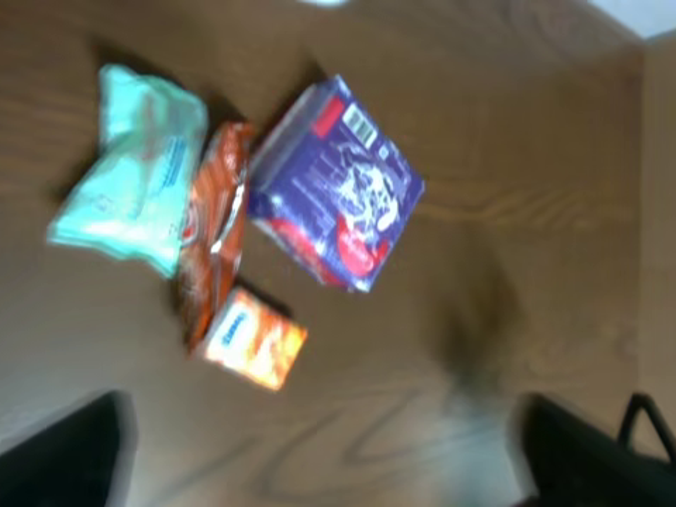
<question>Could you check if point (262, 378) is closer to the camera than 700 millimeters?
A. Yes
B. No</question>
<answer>A</answer>
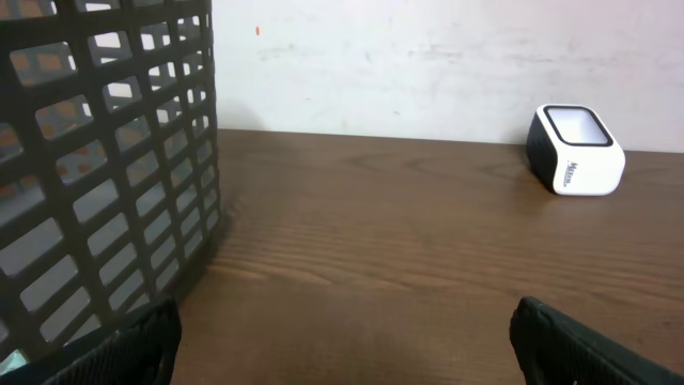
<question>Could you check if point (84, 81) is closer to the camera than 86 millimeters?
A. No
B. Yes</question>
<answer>A</answer>
